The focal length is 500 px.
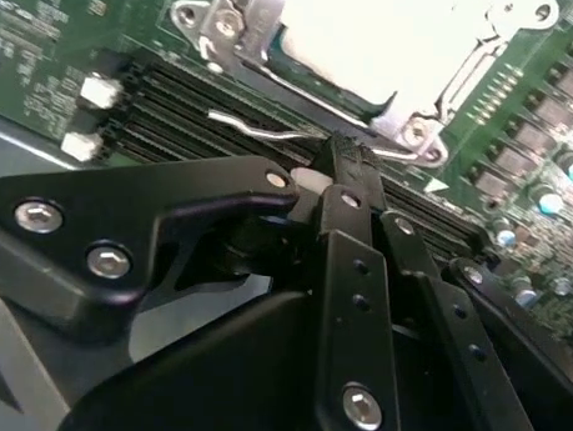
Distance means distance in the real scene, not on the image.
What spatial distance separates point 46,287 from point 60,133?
4.85 inches

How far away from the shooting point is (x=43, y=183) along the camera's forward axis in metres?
0.078

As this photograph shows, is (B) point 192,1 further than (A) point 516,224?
No

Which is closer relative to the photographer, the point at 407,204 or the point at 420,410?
the point at 420,410

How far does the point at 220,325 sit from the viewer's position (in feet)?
0.250

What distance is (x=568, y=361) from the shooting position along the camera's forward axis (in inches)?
3.88

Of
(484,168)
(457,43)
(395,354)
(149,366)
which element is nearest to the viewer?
(149,366)

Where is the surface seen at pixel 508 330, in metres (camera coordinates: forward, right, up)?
(0.102, 0.046, -0.024)

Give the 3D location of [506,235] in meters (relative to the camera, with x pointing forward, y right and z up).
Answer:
(0.178, 0.081, -0.007)

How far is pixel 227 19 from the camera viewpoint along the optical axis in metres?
0.146

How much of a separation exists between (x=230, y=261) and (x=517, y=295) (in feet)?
0.447

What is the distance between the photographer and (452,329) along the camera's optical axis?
0.086 m

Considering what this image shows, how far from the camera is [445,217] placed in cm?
18.1

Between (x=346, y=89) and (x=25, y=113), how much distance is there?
0.109 metres

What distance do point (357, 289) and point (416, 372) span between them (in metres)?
0.017

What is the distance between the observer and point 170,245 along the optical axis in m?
0.092

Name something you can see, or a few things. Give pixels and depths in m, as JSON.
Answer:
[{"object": "green motherboard", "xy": [40, 35], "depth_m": 0.157}, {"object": "locking lever", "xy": [267, 133], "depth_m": 0.168}]

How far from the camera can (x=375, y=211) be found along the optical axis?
0.416 ft
